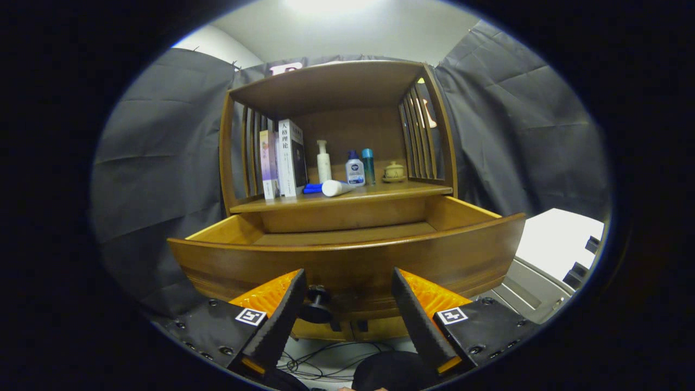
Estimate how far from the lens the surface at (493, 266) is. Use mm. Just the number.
150
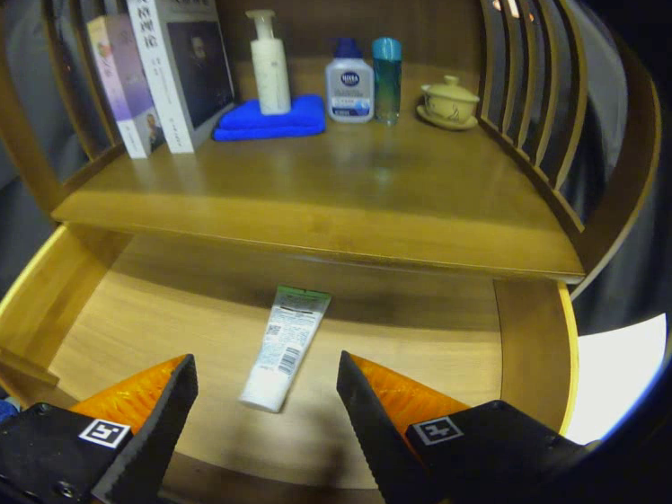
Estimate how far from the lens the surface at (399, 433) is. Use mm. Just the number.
77
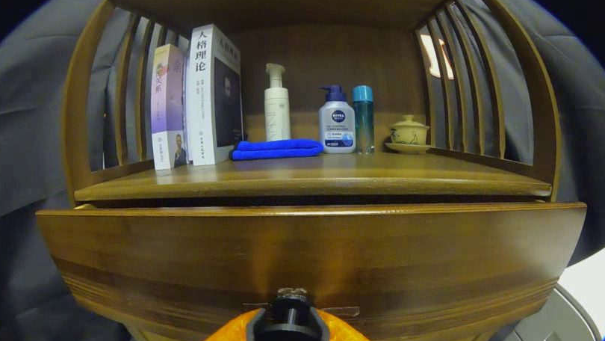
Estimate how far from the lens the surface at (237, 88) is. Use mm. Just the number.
448
